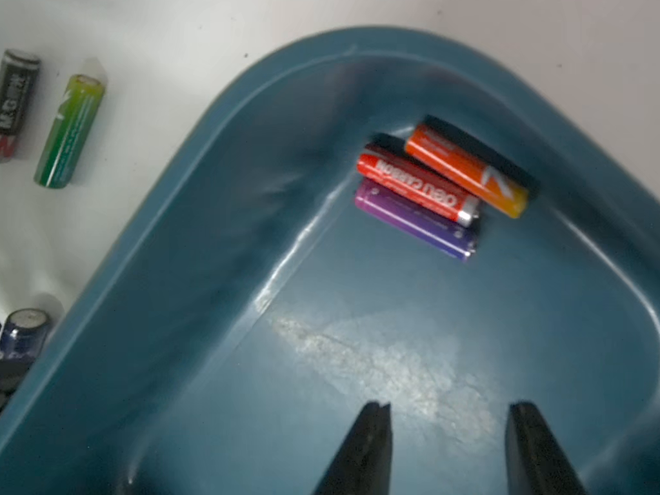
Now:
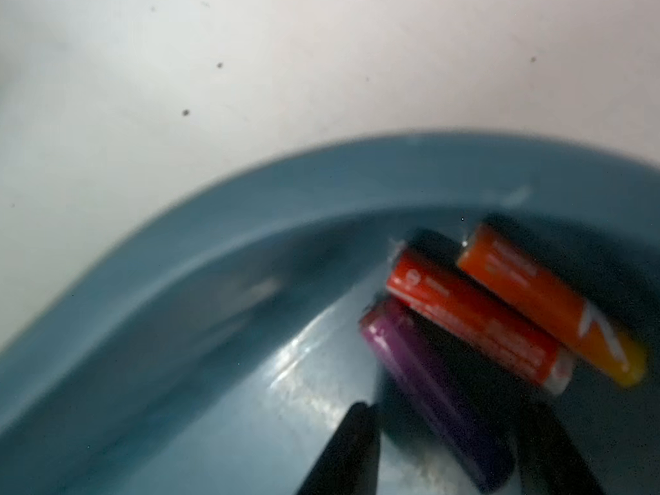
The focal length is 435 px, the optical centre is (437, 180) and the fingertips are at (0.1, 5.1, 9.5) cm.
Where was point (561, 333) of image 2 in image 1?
[469, 186]
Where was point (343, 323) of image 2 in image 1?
[341, 206]
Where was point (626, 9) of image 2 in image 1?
out of view
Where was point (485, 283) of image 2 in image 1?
[421, 159]
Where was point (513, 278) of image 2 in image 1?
[439, 153]
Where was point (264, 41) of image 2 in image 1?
[269, 34]
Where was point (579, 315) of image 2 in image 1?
[481, 173]
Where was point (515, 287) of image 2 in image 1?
[439, 159]
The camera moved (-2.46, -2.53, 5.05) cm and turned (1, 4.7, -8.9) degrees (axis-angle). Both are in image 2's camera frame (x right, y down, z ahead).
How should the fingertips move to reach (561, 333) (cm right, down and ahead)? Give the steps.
In image 1: (469, 186)
Lens distortion: small
Corrected for the turn = (469, 186) rotated by (-1, -4.7, 8.9) degrees = (432, 196)
Shift in y = 196 − 333 = -137 px
Pixels from centre = 196 − 180 = 16 px
Depth = (focal length × move down − pixels from centre × move ahead) ÷ shift = (435 × (-2.53) − 16 × 5.05) ÷ (-137) = (-1100.55 − 80.8) ÷ (-137) = -1181.35 ÷ (-137) = 8.6 cm
Right of the camera ≈ 2.5 cm
Down from the camera ≈ 2.8 cm
Offset = (right, down, depth) − fingertips = (2.5, 2.8, 8.6) − (0.1, 5.1, 9.5) = (2.4, -2.3, -0.9) cm
Between the fingers? no
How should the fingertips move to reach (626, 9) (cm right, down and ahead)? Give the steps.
In image 1: out of view, so can't triangulate
Depth by eye ≈ 9.3 cm
Right of the camera ≈ 4.1 cm
Down from the camera ≈ -3.4 cm
Offset = (right, down, depth) − fingertips = (4.1, -3.4, 9.3) − (0.1, 5.1, 9.5) = (4.0, -8.5, -0.2) cm
Between the fingers? no
